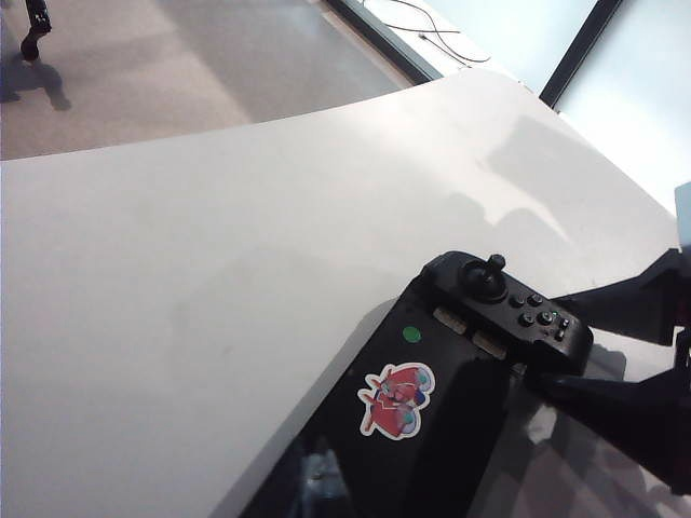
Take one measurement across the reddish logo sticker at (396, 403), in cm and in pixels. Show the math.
Real size ≈ 3.7 cm
Endpoints: (396, 366), (396, 439)
Size in pixels = 439 − 366 = 73 px
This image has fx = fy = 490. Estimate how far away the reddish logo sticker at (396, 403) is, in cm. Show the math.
Distance from the camera = focal length × real size ÷ size in pixels = 490 × 3.7 ÷ 73 = 24.8 cm
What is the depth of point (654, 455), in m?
0.246
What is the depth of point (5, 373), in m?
0.232
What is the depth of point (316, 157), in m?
0.390
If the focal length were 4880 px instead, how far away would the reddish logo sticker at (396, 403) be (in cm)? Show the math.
Distance from the camera = focal length × real size ÷ size in pixels = 4880 × 3.7 ÷ 73 = 247.3 cm
